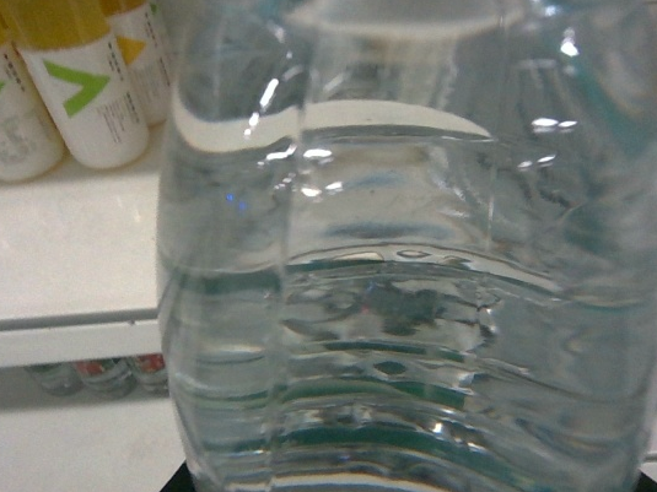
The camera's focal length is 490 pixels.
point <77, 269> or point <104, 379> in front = point <77, 269>
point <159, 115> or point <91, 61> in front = point <91, 61>
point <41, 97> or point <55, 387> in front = point <41, 97>
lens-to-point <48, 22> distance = 32.0 centimeters
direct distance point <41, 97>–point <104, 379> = 33.3 centimeters
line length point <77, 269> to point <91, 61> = 14.6 centimeters
